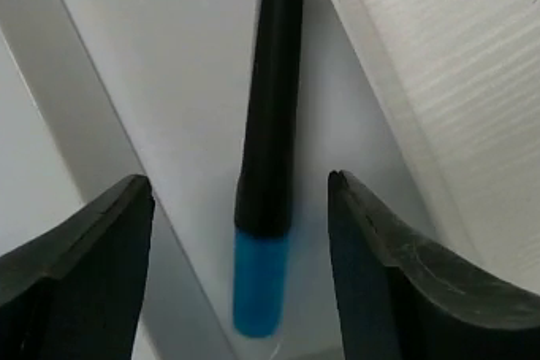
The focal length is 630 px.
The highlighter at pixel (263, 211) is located 29 millimeters from the end effector's fingertips.
